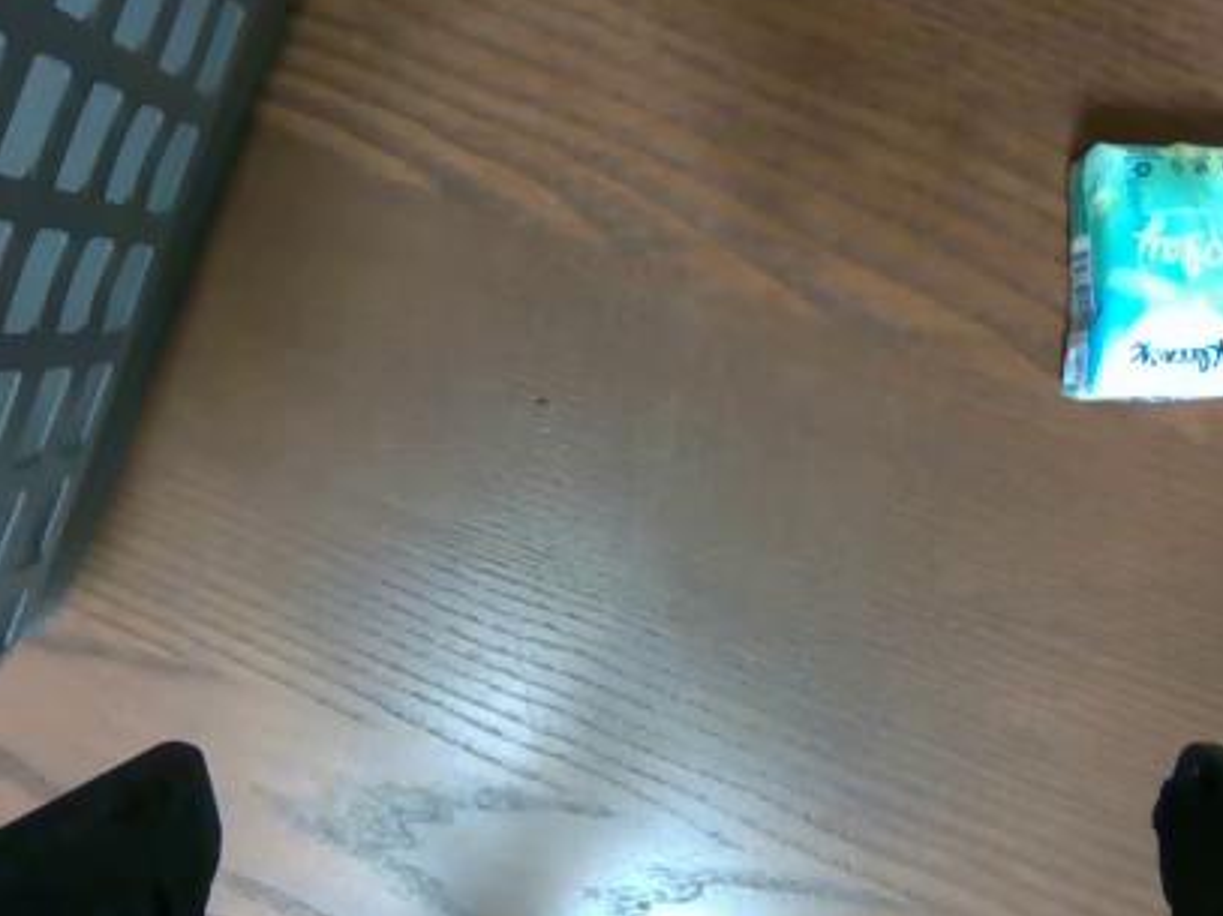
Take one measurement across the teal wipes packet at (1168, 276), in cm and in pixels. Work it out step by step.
Actual size ≈ 7.3 cm
Endpoints: (1168, 148), (1168, 397)
Size in pixels = 397 − 148 = 249 px
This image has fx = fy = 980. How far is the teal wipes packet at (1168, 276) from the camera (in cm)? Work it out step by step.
Distance from the camera = focal length × actual size / size in pixels = 980 × 7.3 / 249 = 28.7 cm
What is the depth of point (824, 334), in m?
0.320
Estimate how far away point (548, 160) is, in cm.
31.9
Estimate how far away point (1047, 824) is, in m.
0.332
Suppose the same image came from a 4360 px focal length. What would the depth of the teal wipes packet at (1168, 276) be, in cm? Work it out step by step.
Distance from the camera = focal length × actual size / size in pixels = 4360 × 7.3 / 249 = 127.8 cm
